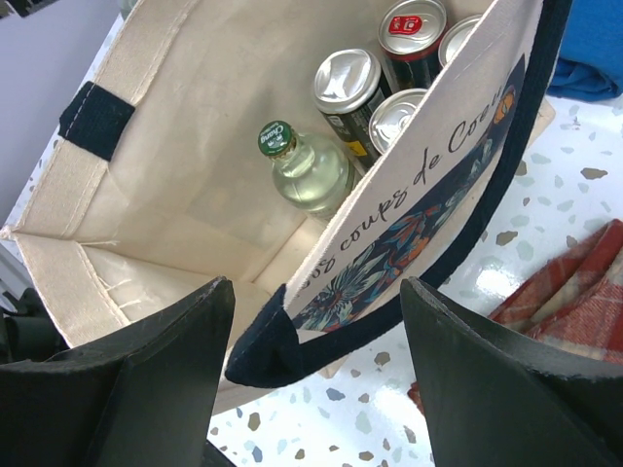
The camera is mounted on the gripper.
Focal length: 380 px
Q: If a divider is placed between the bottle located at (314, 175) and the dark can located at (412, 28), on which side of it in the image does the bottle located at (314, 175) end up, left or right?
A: Left
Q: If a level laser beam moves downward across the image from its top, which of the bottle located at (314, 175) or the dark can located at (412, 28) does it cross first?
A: The dark can
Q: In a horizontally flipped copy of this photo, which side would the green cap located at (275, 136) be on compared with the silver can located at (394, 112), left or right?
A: Right
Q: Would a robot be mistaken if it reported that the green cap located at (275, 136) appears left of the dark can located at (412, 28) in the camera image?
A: No
